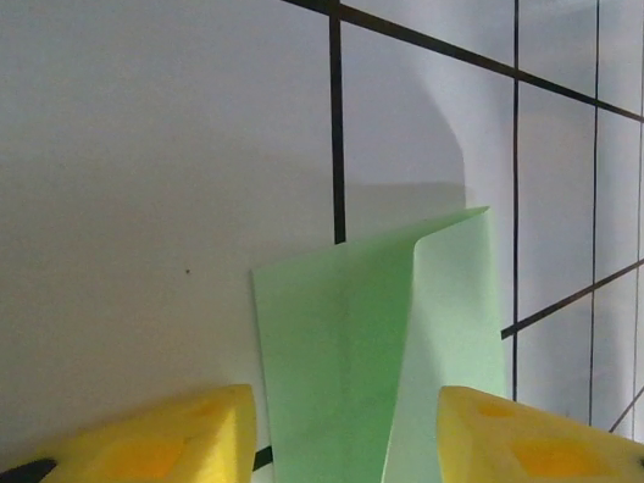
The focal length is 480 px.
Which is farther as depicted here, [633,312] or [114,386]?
[633,312]

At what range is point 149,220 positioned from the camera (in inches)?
3.35

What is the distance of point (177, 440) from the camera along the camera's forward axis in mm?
72

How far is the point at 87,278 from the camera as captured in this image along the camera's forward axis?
0.257 ft

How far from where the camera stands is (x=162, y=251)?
8.7 cm

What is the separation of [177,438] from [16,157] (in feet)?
0.155

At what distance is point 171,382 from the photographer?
9.0 centimetres

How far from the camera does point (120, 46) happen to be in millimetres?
80

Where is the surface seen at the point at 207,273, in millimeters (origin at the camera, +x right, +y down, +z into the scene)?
(-22, 6, 94)

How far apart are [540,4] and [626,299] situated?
212 mm

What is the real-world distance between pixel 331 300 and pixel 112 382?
0.171 feet

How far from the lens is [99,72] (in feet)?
0.255

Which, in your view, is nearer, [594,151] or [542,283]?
[542,283]

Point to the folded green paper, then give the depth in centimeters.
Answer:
(351,365), 12.4 centimeters

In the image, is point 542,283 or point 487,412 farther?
point 542,283

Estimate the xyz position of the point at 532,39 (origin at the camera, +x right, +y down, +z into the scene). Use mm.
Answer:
(85, -82, 191)

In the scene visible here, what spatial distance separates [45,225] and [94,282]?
0.012m

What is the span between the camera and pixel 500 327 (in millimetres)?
183
